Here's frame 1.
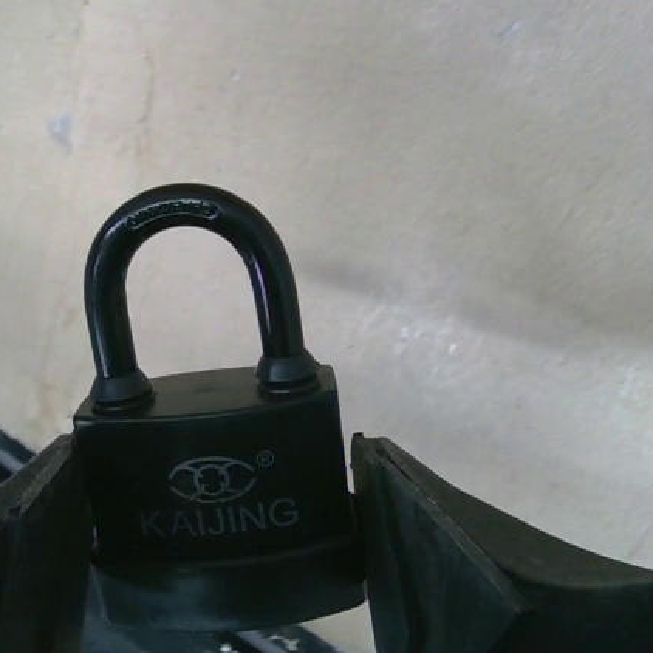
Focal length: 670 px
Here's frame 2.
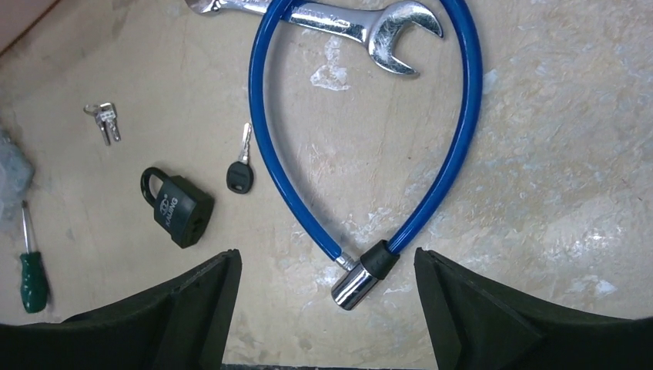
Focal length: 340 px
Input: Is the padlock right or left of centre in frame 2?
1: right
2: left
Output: 2
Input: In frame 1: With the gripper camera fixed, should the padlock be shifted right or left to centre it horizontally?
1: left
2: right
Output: 2
